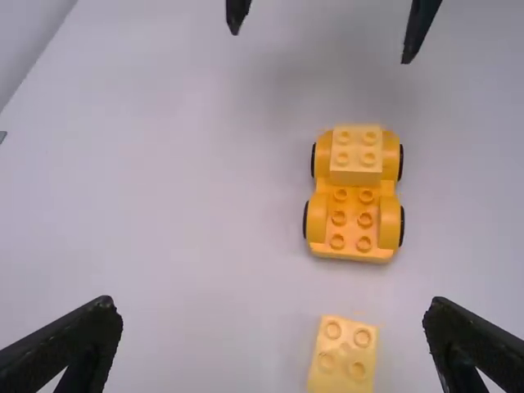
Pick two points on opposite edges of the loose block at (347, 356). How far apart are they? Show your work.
Real size ~ 3.2 cm
Edge pixels: (313, 353), (375, 359)
Size in the image = sqrt((375 - 313)**2 + (359 - 353)**2) = 62 px
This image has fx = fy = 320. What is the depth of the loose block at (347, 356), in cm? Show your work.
Distance from the camera = focal length * real size / size in the image = 320 * 3.2 / 62 = 16.5 cm
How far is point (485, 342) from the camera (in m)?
0.069
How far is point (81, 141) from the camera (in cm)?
31.8
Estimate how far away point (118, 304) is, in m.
0.229
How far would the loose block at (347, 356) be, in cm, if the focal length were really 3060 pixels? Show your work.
Distance from the camera = focal length * real size / size in the image = 3060 * 3.2 / 62 = 157.9 cm
